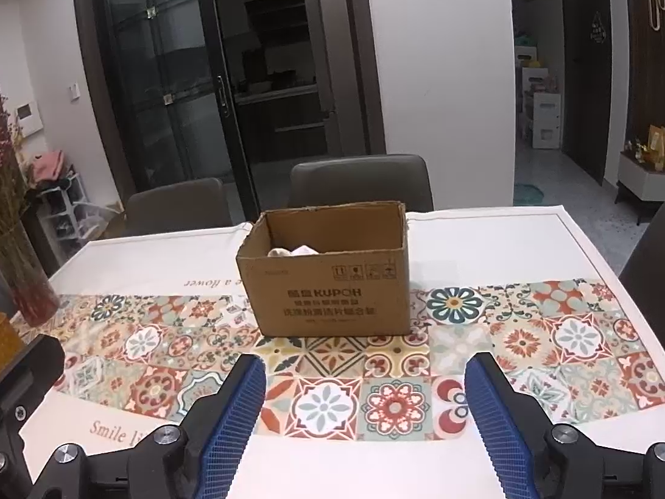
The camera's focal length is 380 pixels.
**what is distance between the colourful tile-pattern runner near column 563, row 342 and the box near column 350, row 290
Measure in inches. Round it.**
Approx. 13 inches.

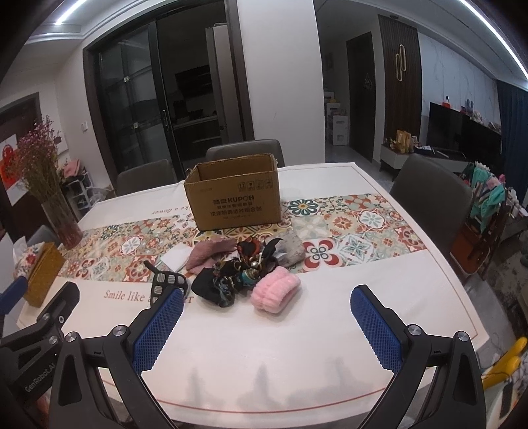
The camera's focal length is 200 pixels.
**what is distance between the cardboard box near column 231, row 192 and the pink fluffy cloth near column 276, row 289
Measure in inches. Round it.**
Approx. 10 inches.

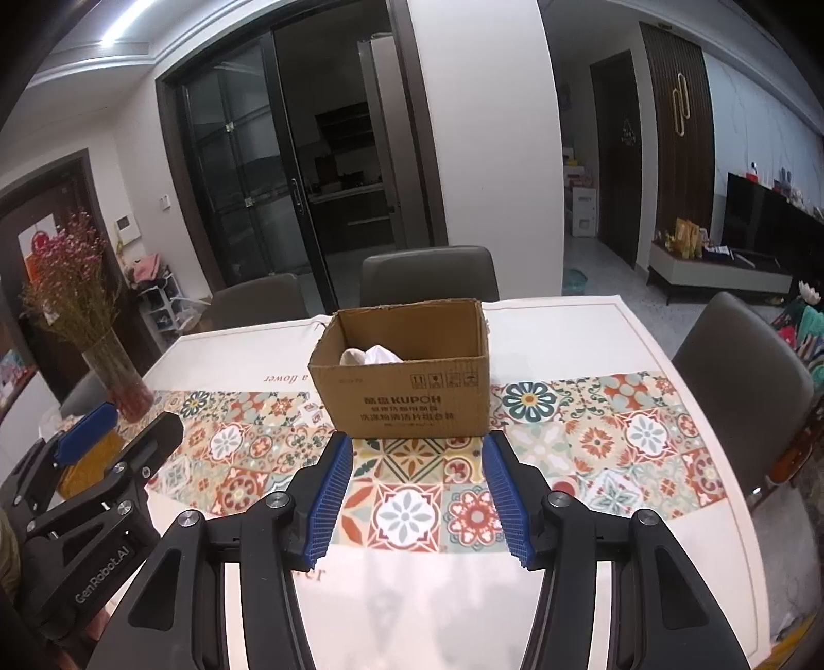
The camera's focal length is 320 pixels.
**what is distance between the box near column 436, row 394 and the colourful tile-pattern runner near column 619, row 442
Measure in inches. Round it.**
Approx. 11 inches.

